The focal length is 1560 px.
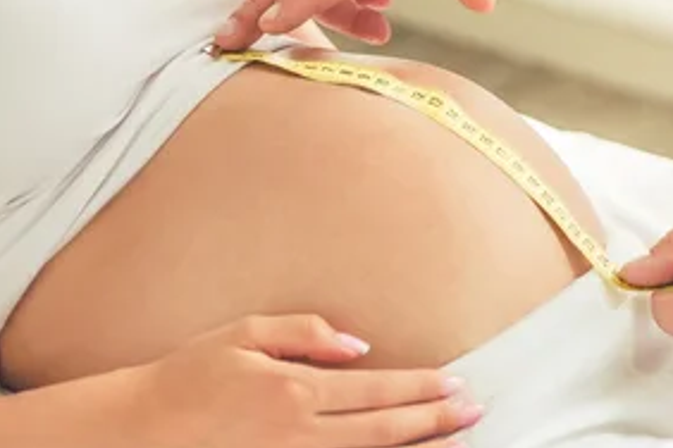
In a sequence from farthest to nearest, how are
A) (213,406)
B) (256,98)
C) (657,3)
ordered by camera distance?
(657,3) → (256,98) → (213,406)

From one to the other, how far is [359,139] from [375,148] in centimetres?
2

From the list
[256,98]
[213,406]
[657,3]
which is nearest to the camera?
[213,406]

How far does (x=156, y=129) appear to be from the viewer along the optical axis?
117cm

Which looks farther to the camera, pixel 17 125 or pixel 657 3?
pixel 657 3

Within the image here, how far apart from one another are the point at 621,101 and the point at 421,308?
4.50ft

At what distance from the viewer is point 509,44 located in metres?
2.45

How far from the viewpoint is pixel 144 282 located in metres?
1.10

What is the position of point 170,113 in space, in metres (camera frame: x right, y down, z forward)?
(-0.13, -0.08, 1.18)

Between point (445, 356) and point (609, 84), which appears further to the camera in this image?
point (609, 84)

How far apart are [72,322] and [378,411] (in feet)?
0.84

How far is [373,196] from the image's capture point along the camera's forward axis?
110cm

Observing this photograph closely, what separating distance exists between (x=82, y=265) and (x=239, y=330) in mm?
181

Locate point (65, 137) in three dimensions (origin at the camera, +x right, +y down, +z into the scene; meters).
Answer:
(-0.20, -0.07, 1.16)

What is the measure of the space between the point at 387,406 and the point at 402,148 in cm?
21

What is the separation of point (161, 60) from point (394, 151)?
0.72 feet

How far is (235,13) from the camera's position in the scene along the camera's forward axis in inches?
48.8

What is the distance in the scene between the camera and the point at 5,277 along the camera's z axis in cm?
114

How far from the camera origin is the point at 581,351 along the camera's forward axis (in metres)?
1.07

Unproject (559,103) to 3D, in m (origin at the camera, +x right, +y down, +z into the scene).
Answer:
(0.33, -0.18, 2.36)

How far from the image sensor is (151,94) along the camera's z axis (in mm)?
1196

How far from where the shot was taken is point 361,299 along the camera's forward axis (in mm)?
1067

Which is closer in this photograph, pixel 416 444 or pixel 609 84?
pixel 416 444
